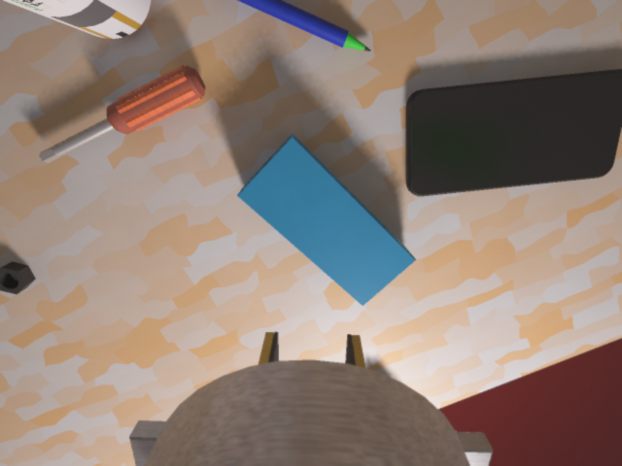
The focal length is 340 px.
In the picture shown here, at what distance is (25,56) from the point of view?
19.9cm

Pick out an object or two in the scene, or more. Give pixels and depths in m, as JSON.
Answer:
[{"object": "pen", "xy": [307, 22], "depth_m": 0.192}, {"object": "block", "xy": [326, 221], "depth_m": 0.213}, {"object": "nut", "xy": [19, 273], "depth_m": 0.235}, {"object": "screwdriver", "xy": [138, 109], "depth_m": 0.194}, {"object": "phone", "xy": [512, 132], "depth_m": 0.219}]

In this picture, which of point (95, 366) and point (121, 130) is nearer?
point (121, 130)

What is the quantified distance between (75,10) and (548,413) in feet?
5.113

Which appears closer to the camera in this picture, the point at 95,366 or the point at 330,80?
the point at 330,80

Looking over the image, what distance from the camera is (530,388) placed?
1.124 metres

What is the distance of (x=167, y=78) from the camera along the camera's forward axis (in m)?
0.192

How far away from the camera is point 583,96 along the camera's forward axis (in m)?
0.213

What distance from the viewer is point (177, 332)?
0.269 meters

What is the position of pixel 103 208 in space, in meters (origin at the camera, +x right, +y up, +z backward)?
(-0.144, 0.017, -0.232)

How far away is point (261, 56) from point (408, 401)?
0.664ft

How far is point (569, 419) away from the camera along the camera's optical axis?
3.876ft

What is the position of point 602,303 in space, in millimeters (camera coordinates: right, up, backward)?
(241, -58, -278)

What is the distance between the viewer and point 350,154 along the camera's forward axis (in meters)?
0.227

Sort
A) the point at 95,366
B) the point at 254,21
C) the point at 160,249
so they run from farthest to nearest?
the point at 95,366 > the point at 160,249 > the point at 254,21

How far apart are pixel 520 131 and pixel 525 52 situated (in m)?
0.048

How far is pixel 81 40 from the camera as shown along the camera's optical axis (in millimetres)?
198

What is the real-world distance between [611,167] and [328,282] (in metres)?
0.212
